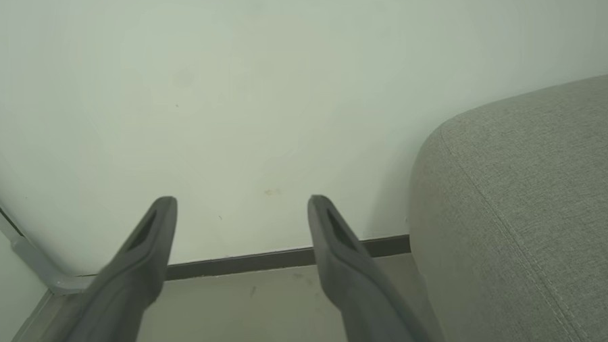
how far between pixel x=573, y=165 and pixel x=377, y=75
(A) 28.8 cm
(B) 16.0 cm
A
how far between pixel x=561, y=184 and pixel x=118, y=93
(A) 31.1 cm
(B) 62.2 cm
B
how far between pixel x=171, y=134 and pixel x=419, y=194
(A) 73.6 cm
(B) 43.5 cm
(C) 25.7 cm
B
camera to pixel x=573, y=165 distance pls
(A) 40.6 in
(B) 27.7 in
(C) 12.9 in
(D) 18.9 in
C
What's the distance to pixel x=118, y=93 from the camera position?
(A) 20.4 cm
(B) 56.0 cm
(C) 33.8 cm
B
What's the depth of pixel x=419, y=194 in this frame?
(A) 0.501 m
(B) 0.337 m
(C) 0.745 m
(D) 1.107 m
A
